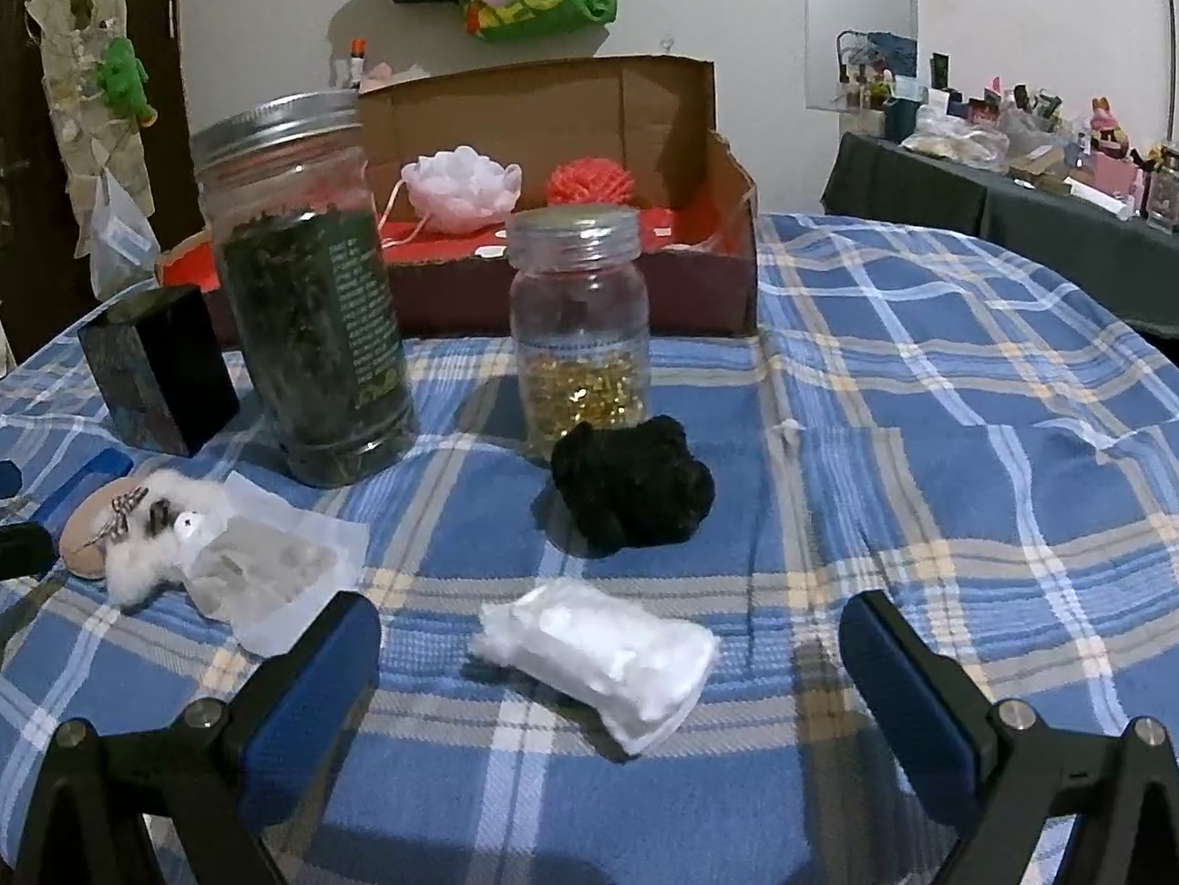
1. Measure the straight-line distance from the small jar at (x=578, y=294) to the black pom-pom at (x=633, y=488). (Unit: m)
Roughly 0.06 meters in a straight line.
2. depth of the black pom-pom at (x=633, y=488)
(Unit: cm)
The black pom-pom at (x=633, y=488) sits about 14 centimeters away.
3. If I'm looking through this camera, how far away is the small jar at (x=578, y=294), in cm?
Maybe 16 centimeters.
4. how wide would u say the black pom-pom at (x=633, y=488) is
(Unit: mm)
It's about 41 millimeters across.
